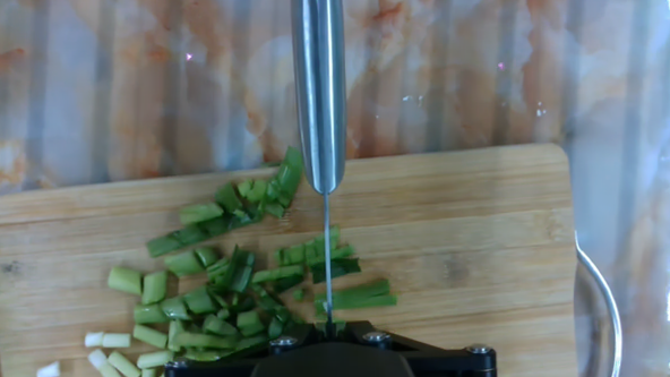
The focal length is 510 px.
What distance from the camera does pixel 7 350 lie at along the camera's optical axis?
0.294 metres

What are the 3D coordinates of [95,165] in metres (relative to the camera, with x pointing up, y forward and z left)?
(0.014, 0.311, 0.145)

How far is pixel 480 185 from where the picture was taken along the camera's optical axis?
0.969ft

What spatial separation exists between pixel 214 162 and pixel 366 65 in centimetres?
10.9

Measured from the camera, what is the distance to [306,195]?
11.64 inches

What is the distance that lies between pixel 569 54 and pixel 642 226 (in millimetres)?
114

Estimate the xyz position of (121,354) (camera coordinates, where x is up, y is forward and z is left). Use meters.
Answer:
(-0.095, 0.292, 0.122)

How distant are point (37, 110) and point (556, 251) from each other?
0.318 m

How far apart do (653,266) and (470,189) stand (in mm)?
127

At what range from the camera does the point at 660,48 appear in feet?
1.023

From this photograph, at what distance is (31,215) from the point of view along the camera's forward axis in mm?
294

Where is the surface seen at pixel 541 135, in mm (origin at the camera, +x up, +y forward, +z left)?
(32, 312, -125)

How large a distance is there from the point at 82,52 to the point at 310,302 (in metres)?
0.203

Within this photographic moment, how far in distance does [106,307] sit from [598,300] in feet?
0.959

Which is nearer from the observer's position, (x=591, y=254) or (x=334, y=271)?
(x=334, y=271)

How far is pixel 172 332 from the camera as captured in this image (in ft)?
0.943

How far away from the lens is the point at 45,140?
1.019ft

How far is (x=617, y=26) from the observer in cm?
31.2

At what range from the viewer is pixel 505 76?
31.2 cm
